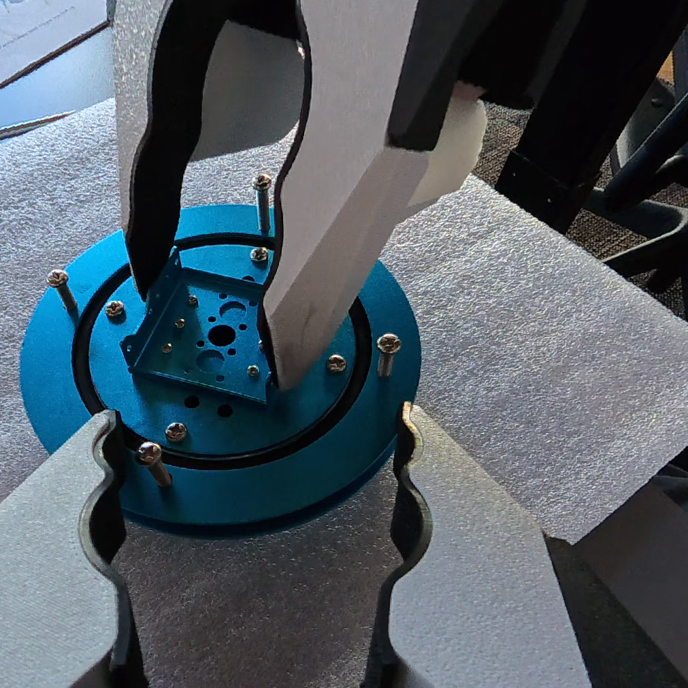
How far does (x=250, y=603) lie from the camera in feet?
0.46

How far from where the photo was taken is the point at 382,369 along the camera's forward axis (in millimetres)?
161

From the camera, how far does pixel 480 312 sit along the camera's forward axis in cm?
22.2

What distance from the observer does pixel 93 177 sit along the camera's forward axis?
24.6 cm

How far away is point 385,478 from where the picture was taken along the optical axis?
171mm

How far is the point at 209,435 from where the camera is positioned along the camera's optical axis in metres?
0.14

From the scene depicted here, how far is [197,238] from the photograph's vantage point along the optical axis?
19.1 cm

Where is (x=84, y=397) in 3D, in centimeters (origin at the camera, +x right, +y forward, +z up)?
(-7.4, 14.6, -1.6)

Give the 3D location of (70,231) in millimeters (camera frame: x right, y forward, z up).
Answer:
(-114, 224, 43)

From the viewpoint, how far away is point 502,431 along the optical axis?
18.9cm

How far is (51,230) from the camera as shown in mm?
224

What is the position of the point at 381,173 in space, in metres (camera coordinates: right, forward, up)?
(0.005, 0.112, 0.029)
